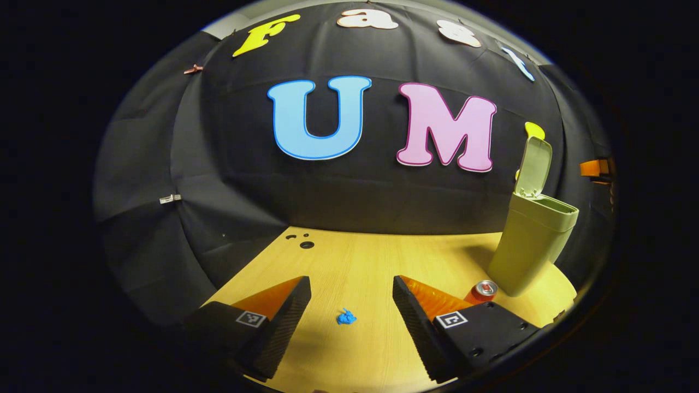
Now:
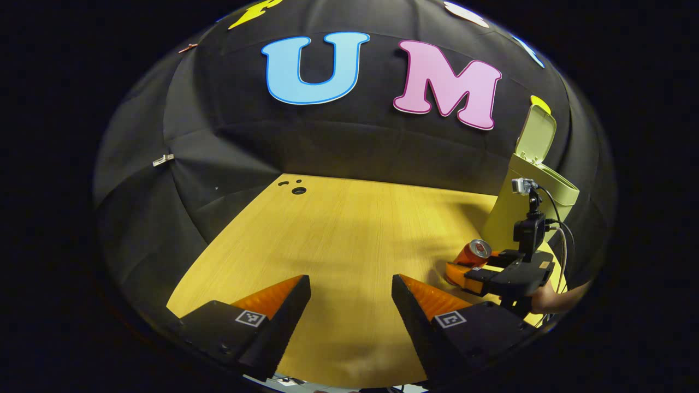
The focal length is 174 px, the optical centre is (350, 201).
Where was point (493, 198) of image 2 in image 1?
[498, 235]
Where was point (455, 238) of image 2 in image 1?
[462, 281]
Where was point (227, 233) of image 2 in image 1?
[236, 282]
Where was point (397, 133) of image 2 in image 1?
[401, 186]
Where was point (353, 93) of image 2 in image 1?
[357, 148]
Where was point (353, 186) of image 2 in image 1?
[360, 239]
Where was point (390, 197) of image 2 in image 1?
[397, 249]
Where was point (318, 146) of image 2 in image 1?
[325, 201]
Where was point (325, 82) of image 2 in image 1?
[331, 135]
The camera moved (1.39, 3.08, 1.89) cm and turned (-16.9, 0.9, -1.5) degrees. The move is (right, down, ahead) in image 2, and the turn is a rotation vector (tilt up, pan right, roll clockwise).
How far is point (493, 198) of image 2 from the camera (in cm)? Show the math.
In image 1: (498, 235)
Lens distortion: too large to triangulate
Depth by eye ≈ 61.2 cm
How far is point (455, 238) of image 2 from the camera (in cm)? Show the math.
In image 1: (462, 281)
Lens distortion: too large to triangulate
Depth by eye ≈ 41.1 cm
